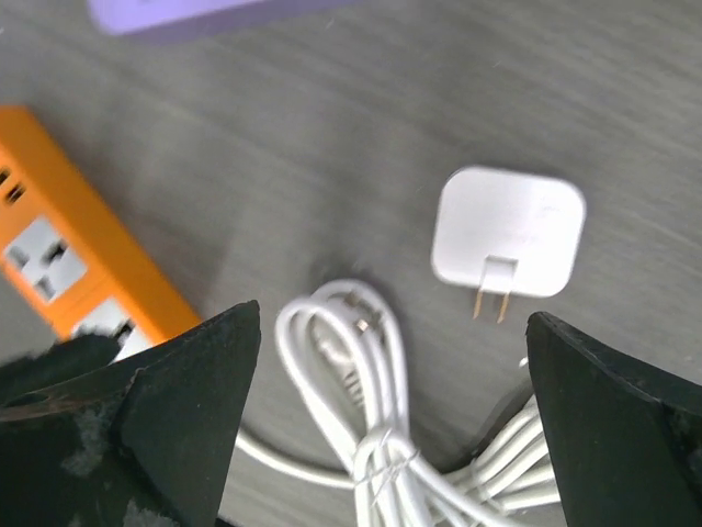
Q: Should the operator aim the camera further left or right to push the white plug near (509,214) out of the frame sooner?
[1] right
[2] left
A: [2] left
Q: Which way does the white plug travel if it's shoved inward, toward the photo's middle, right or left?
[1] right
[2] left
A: [2] left
